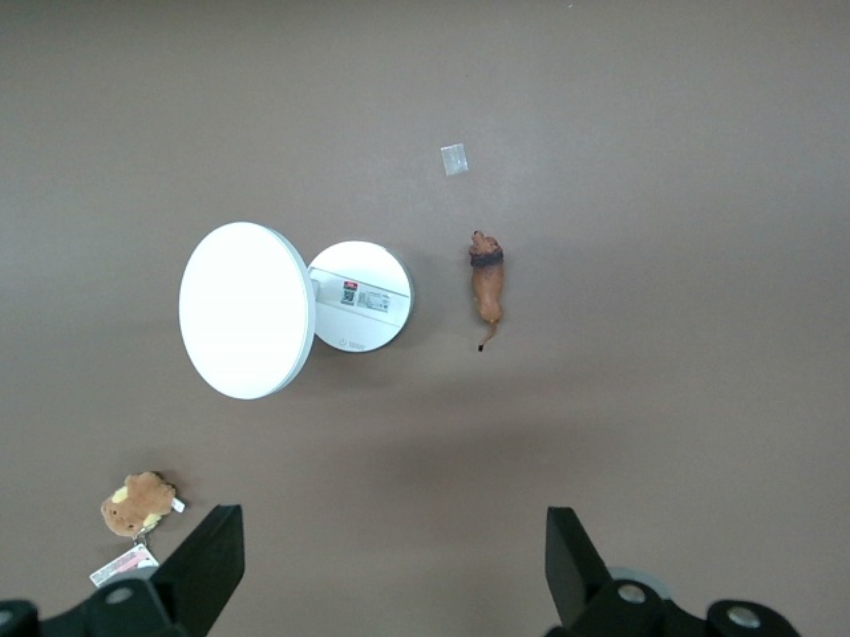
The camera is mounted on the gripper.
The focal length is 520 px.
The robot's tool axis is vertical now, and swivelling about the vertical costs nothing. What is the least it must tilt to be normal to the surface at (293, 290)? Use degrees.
21°.
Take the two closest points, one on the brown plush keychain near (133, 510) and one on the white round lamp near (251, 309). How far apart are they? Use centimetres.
25.5 cm.
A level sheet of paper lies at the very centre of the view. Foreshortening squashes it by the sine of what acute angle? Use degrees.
83°.
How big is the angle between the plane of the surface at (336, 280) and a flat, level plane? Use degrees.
12°.
